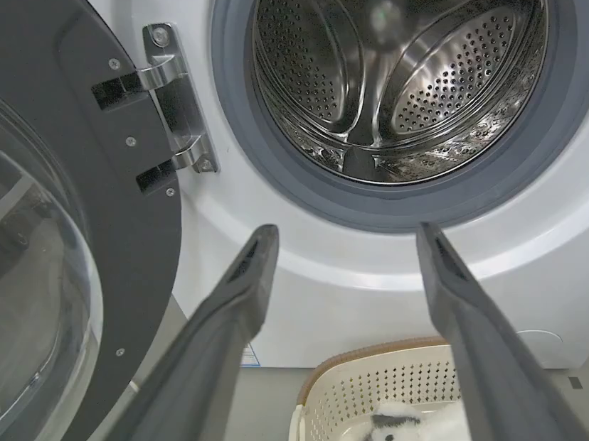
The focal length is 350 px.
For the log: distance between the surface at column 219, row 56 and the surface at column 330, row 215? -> 19.4cm or so.
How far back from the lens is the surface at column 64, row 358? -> 27.4cm, roughly.
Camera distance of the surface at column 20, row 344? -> 30.6cm.
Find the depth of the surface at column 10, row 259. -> About 28.3cm from the camera.
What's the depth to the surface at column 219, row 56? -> Its depth is about 30.8cm.
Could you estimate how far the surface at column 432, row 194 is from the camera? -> About 39.6cm.
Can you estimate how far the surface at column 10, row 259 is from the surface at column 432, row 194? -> Just about 39.3cm.
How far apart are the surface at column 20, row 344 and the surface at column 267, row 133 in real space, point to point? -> Straight line: 27.2cm.
